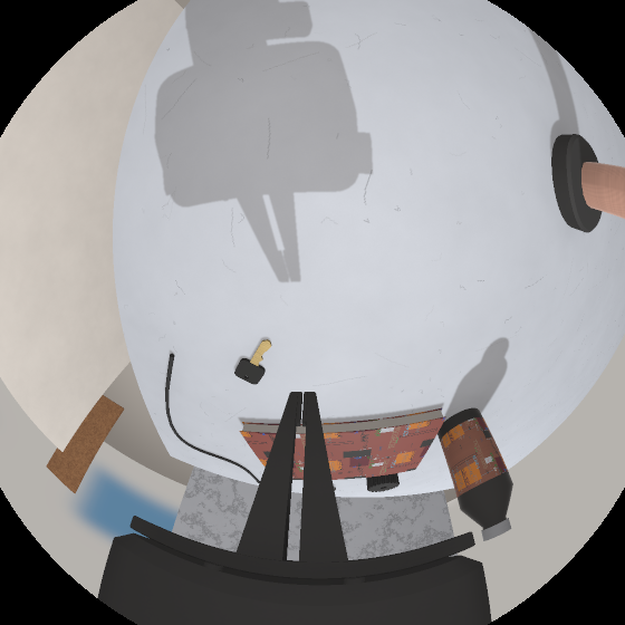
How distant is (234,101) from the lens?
82 mm

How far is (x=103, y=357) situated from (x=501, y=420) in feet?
2.55

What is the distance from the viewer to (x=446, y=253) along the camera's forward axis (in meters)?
0.12

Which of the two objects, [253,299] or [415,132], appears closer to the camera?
[415,132]

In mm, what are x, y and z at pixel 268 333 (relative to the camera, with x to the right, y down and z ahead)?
(-31, 15, 156)

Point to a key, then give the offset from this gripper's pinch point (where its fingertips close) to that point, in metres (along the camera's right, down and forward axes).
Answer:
(252, 366), offset (-0.042, 0.001, 0.059)

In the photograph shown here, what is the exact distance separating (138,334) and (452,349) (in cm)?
28.0

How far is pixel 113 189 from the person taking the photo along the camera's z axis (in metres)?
0.25

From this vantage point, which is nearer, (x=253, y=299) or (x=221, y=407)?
(x=253, y=299)

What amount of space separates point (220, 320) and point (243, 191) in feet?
0.30

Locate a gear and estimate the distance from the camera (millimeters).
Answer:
[382,481], 260 millimeters

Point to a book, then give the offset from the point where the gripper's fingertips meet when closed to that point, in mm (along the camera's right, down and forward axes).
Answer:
(358,444), offset (54, 99, 96)

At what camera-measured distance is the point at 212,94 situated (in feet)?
0.26

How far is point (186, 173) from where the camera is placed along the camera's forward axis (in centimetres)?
10.4

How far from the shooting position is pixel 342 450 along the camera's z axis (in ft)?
0.69

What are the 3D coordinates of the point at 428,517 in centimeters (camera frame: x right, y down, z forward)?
(43.7, 77.5, 50.4)

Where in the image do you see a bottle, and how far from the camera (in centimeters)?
(477, 471), 13.3 centimeters

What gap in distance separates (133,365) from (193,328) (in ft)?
0.40

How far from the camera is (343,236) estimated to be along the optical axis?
12.2cm

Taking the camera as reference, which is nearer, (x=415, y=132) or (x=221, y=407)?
(x=415, y=132)

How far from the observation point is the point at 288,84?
7.8 cm
